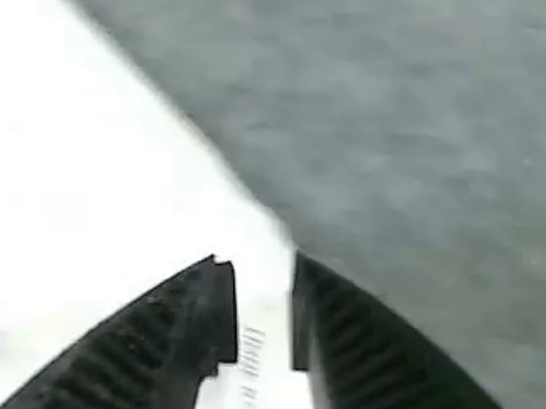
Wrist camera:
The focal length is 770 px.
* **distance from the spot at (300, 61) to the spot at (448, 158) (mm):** 51
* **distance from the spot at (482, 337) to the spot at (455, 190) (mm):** 43
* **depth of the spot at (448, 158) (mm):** 220
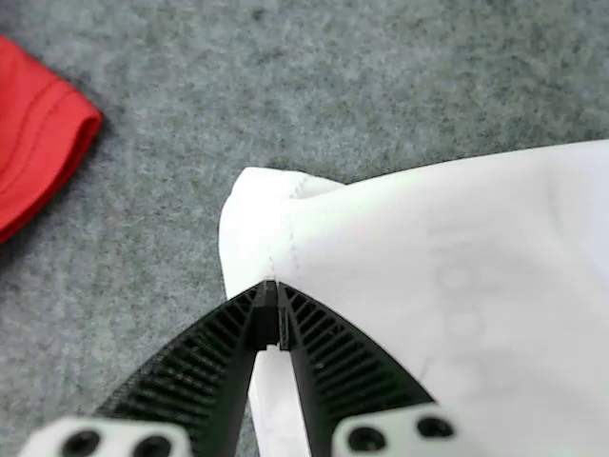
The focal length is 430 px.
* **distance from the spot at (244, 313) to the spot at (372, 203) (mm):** 52
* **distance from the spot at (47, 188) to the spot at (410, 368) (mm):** 122
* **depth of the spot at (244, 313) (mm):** 111
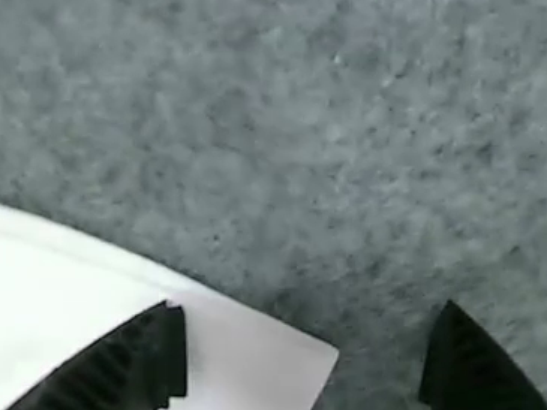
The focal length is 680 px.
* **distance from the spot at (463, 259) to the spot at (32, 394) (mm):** 79
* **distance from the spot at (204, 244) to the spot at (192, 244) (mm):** 2
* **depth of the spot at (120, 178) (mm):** 116
